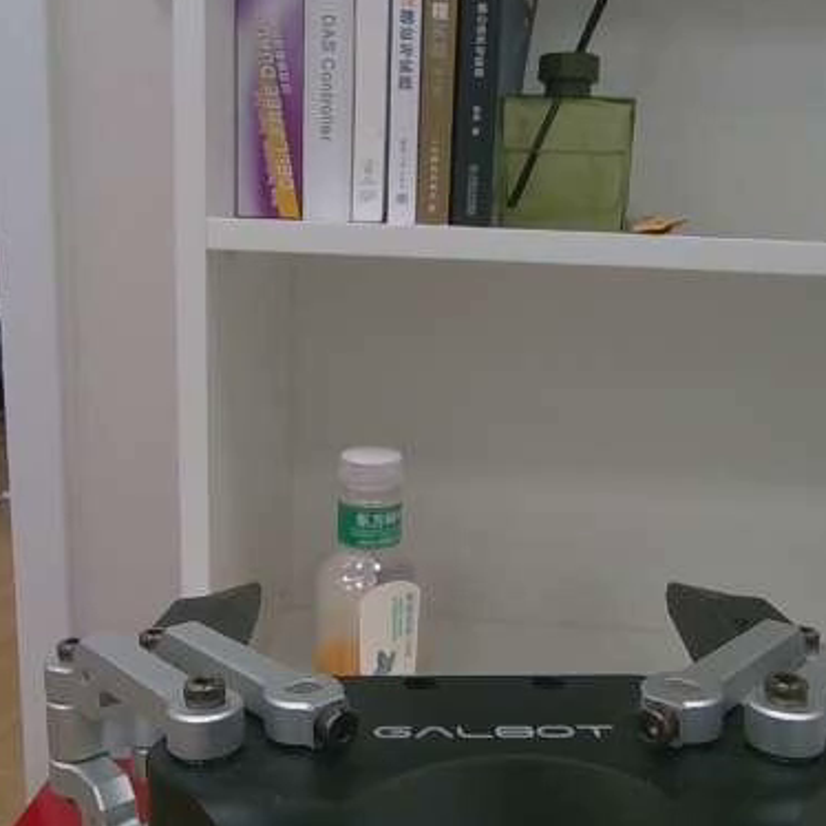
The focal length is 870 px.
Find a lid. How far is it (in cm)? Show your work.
Position in the image: (365, 467)
Opposite edges: (339, 469), (400, 469)
Span in the image = 400 - 339 = 61 px
True span ≈ 3.8 cm
Distance from the camera = focal length × true span / span in the image = 870 × 3.8 / 61 = 54.2 cm
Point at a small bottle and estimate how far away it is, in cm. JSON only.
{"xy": [365, 597], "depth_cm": 53.6}
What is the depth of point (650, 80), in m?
0.69
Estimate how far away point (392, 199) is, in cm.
53.7
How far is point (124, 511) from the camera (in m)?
0.80
